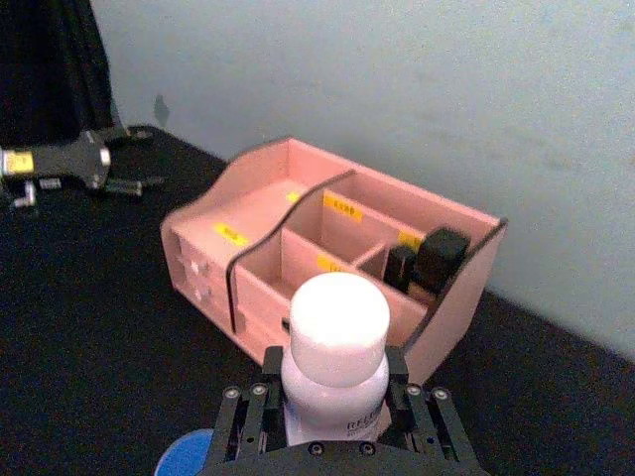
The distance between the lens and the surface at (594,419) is 0.337 meters.
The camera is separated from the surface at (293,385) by 0.134 meters.
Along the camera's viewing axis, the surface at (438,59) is 0.415 meters out.
